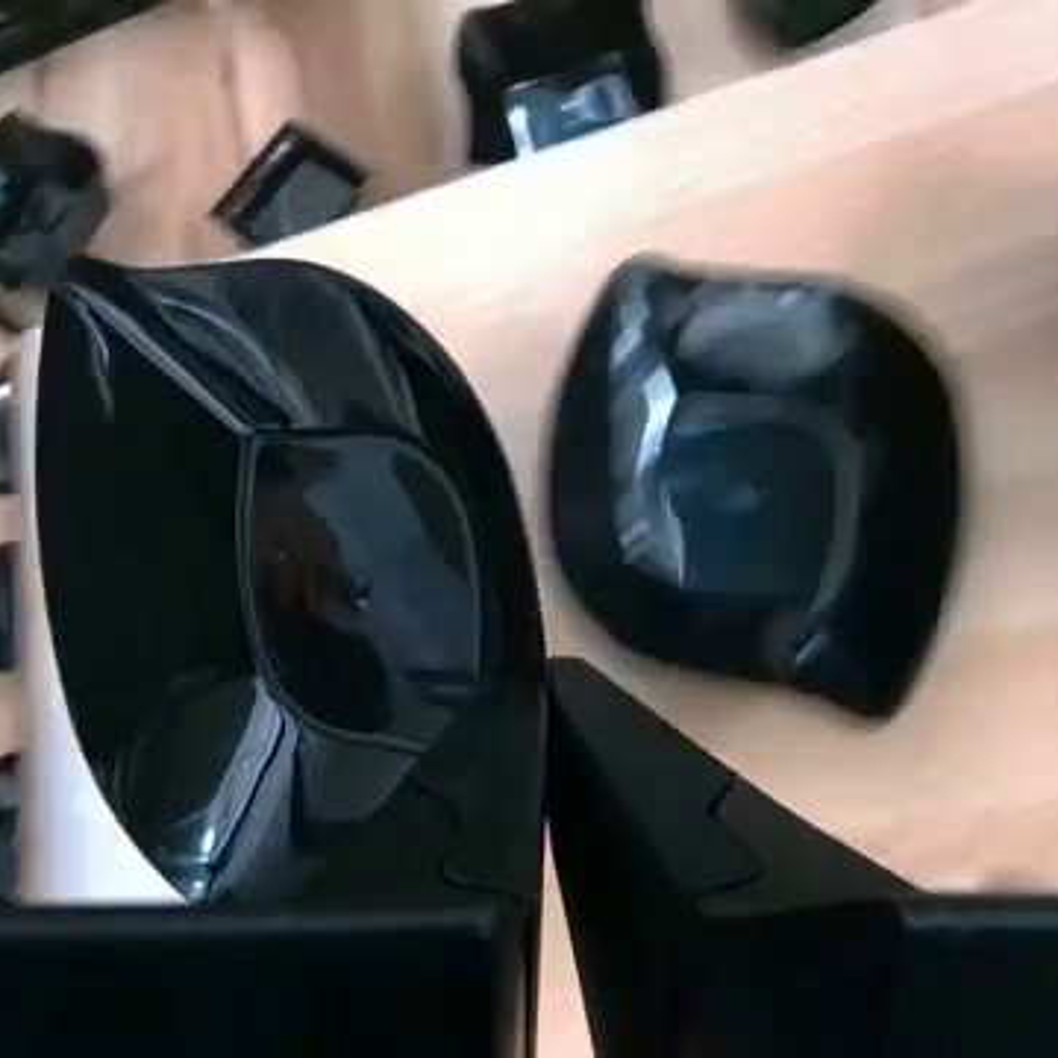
> will need to grip the rounded square plate located at (x=753, y=483), how wide is it
Best guess: 8.3 centimeters.
> Which is the more distant of the rounded square plate located at (x=753, y=483) and the leaf-like plate located at (x=265, y=589)?
The more distant is the rounded square plate.
> How far is the rounded square plate located at (x=753, y=483) to the leaf-like plate located at (x=265, y=589)?
The distance is about 10.7 centimeters.
